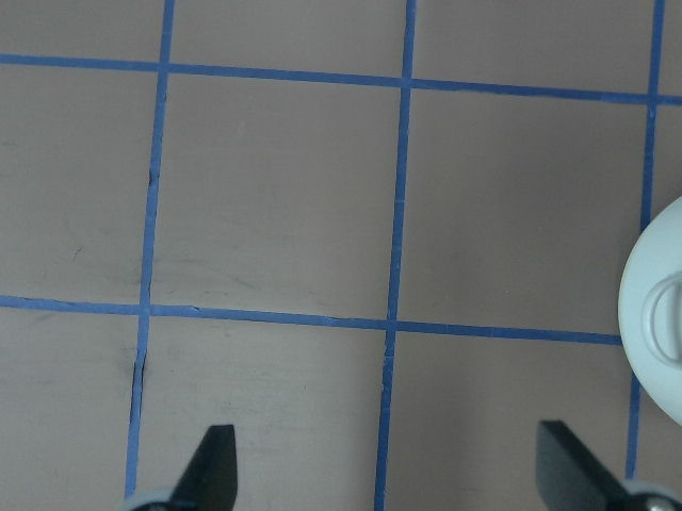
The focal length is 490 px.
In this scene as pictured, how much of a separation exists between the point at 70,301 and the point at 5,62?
24.9 centimetres

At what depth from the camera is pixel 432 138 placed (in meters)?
0.485

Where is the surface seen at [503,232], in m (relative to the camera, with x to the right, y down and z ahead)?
(0.154, -0.022, 0.482)

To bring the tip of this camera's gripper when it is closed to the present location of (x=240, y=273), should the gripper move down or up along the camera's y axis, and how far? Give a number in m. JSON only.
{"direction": "up", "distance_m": 0.040}

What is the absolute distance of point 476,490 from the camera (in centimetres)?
47.4

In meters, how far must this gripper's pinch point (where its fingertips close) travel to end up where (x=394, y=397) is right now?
0.328

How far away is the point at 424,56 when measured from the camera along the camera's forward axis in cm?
48.7

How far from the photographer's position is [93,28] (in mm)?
489

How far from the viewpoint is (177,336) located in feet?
1.573

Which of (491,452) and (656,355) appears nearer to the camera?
(656,355)

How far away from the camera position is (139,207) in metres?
0.483

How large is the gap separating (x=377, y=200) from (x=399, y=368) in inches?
6.50

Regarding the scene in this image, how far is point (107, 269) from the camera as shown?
0.482 metres

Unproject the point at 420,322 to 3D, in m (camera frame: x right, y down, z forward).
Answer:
(0.073, 0.066, 0.479)

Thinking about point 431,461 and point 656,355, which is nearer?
point 656,355

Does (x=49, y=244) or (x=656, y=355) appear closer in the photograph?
(x=656, y=355)

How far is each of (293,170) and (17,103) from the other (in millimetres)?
283

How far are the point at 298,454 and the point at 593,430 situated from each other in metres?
0.285

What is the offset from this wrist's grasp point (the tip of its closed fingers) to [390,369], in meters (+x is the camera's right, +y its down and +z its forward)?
(0.032, 0.053, 0.317)

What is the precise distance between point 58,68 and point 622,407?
647 mm

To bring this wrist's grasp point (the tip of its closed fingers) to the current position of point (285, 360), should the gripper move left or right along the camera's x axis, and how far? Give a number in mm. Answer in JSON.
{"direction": "left", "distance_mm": 71}

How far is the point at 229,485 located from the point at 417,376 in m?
0.358

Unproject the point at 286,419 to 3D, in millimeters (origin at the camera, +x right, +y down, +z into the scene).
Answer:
(-58, 160, 477)

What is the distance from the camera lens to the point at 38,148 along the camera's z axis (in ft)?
1.593

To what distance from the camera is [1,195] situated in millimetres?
484
